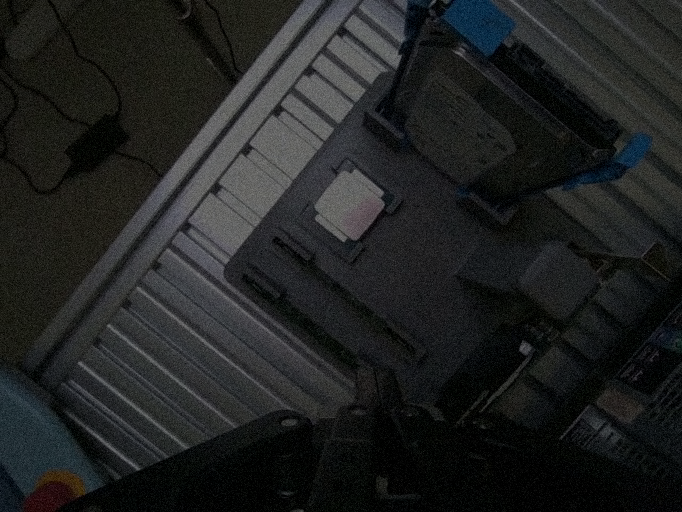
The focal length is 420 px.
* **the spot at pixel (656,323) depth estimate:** 31.5 cm
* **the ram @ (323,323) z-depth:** 33.1 cm
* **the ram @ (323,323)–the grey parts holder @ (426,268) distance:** 9.2 cm
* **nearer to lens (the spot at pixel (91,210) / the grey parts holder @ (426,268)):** the grey parts holder @ (426,268)
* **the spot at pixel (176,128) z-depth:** 118.5 cm
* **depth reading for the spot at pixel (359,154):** 32.5 cm
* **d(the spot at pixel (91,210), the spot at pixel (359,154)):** 115.0 cm
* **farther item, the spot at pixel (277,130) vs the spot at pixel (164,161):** the spot at pixel (164,161)
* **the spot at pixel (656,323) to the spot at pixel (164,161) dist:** 119.4 cm
